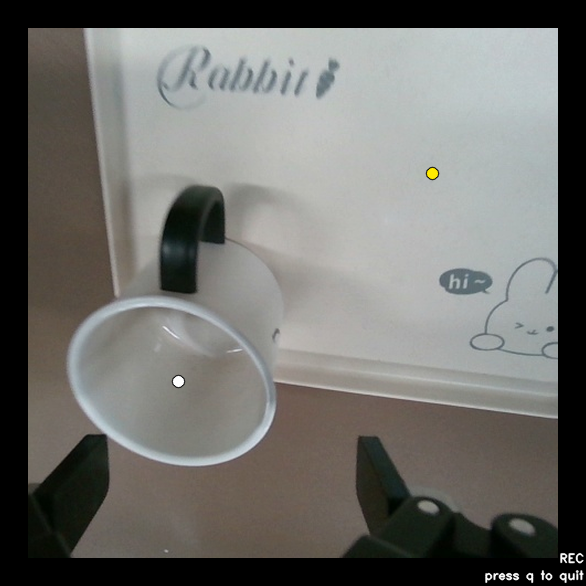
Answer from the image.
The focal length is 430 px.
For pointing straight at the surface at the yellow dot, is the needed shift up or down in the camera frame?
up

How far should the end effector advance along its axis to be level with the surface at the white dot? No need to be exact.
approx. 0.08 metres

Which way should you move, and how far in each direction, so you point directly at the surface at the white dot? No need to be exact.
left by 0.04 metres; up by 0.01 metres

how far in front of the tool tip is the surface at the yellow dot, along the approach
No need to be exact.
approx. 0.06 metres

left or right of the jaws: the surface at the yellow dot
right

